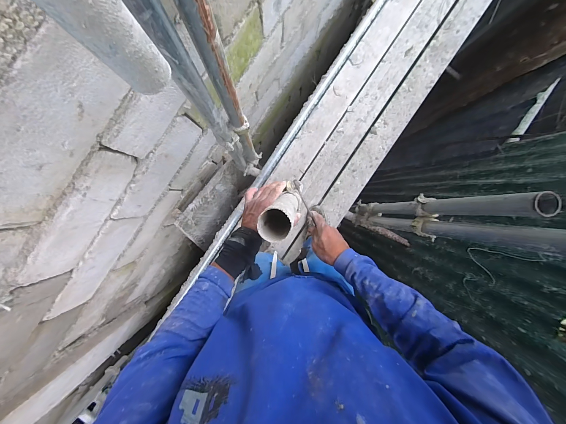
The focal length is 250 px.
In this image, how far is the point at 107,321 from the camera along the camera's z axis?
126.4 cm

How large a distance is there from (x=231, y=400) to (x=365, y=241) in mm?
2022

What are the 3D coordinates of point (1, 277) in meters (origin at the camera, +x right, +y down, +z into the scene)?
(-0.589, 0.137, 0.518)

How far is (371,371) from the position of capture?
26.2 cm

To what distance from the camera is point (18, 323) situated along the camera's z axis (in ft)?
2.165

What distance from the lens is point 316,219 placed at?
1.811ft

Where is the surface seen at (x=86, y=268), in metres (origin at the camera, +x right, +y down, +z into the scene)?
(-0.633, 0.183, 0.797)

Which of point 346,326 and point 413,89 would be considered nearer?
point 346,326

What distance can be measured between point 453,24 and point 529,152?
0.799 metres

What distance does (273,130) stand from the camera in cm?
204.3

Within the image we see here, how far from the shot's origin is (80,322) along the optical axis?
98.3 cm

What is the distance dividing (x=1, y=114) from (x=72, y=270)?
54.9 cm

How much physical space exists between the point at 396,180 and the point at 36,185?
219.3cm

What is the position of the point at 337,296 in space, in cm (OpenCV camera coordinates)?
(10.6, 16.4, 48.0)

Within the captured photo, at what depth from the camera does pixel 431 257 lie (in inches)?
48.83

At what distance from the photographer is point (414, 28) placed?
1327 mm

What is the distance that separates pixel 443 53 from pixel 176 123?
1457mm

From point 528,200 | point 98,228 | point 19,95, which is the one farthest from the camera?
point 98,228

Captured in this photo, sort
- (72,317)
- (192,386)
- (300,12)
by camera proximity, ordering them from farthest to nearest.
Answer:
(300,12)
(72,317)
(192,386)

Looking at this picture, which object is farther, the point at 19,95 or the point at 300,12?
the point at 300,12

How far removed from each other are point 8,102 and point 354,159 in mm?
1309

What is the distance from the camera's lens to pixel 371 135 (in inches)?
53.97

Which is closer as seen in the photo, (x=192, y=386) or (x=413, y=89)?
(x=192, y=386)
